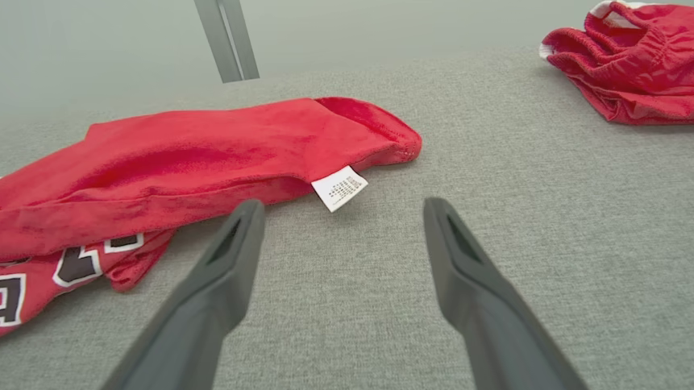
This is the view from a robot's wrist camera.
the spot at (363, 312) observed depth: 7.6in
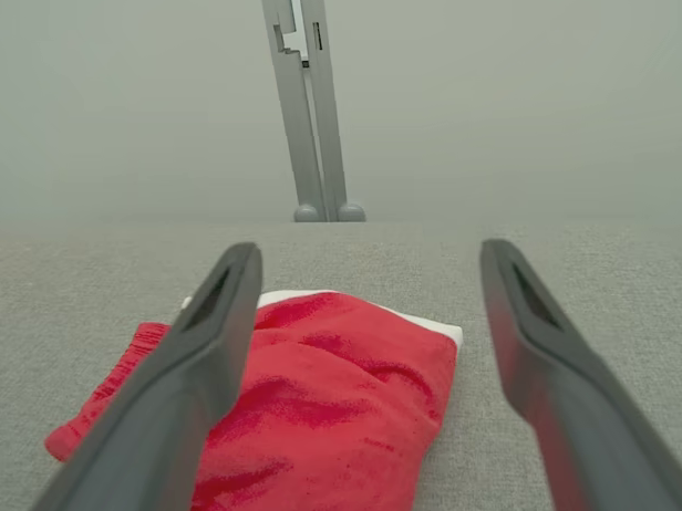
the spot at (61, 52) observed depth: 30.3in
